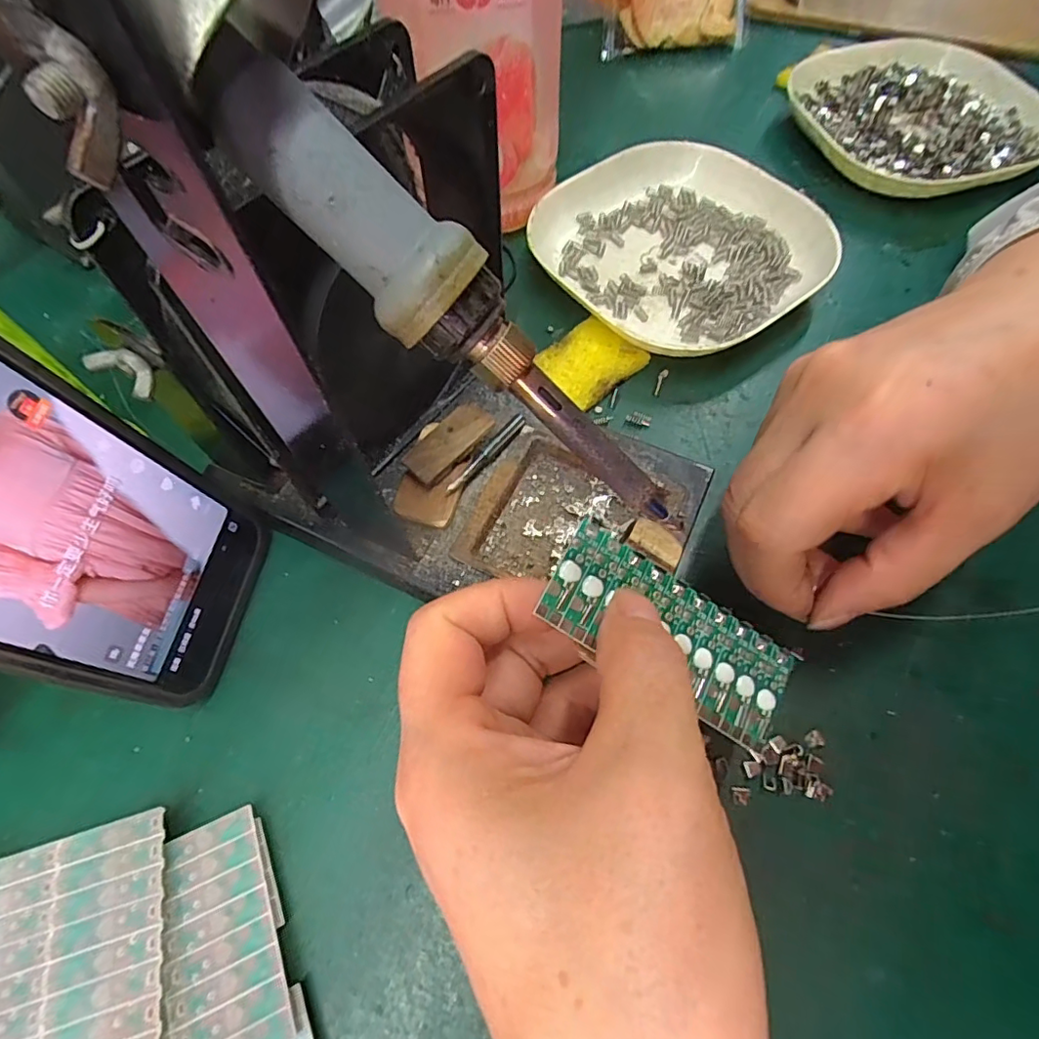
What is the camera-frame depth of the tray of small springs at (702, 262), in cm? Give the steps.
Edge pixels: (528, 249), (842, 249)
Physical size parallel to the image plane ≈ 16.8 cm
Size in pixels = 842 - 528 = 314 px
Focal length ≈ 550 px
Distance from the camera = focal length * physical size / size in pixels = 550 * 16.8 / 314 = 29.4 cm
